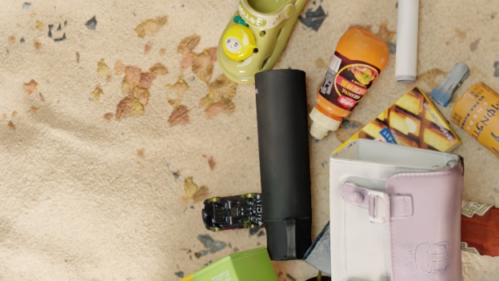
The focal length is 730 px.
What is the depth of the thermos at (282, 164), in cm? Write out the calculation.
Edges: (279, 69), (288, 261)
Physical span parallel to the image plane ≈ 24.7 cm
Apparent span = √((288 - 279)² + (261 - 69)²) = 192 px
Distance = focal length · physical span / apparent span = 730 · 24.7 / 192 = 93.9 cm
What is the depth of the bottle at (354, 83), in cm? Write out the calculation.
Edges: (381, 38), (310, 134)
Physical span parallel to the image plane ≈ 15.1 cm
Apparent span = √((381 - 310)² + (134 - 38)²) = 119 px
Distance = focal length · physical span / apparent span = 730 · 15.1 / 119 = 92.6 cm
